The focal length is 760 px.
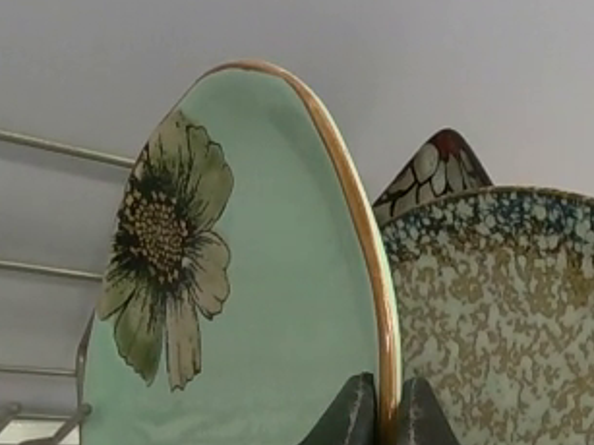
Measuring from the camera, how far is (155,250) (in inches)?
9.69

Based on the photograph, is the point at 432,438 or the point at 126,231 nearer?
the point at 432,438

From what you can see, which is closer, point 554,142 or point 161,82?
point 161,82

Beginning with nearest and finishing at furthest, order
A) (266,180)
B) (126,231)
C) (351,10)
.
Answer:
(266,180) < (126,231) < (351,10)

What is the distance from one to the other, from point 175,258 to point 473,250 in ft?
0.297

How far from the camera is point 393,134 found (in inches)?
12.97

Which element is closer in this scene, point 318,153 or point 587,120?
point 318,153

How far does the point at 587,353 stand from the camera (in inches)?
7.58

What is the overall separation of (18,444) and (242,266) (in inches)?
8.04

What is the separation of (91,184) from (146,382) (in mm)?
106

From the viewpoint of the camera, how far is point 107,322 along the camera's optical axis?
26.7 cm

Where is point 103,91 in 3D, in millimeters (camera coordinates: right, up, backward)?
(-67, 45, -290)

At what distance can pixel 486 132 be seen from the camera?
1.113 ft

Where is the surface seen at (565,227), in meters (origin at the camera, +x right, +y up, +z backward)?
(0.074, -0.001, -0.201)

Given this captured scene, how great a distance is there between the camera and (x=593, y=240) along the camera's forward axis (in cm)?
19.3

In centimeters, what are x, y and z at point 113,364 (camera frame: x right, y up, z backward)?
(-6.0, -4.8, -26.0)

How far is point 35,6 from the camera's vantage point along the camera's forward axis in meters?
0.263

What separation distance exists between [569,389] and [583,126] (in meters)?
0.187

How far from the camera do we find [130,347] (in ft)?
0.826

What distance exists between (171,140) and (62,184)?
0.091 metres

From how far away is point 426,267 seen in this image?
0.248 metres

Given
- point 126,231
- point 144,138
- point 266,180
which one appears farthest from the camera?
point 144,138

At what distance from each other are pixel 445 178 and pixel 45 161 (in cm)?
15.2
